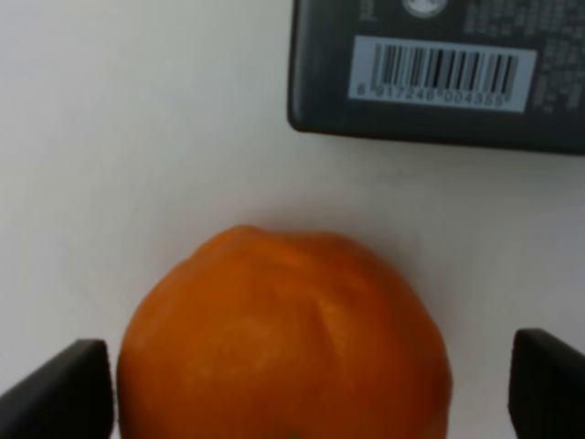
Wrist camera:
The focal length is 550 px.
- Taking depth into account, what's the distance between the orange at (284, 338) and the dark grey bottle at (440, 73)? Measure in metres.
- around 0.065m
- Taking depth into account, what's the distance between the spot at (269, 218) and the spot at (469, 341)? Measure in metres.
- around 0.075m
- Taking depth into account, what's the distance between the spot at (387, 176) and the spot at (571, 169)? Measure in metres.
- around 0.053m
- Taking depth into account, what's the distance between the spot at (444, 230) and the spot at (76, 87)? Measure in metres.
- around 0.110m
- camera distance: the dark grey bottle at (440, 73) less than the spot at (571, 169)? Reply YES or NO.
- YES
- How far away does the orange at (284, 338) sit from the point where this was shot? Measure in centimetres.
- around 10.7cm
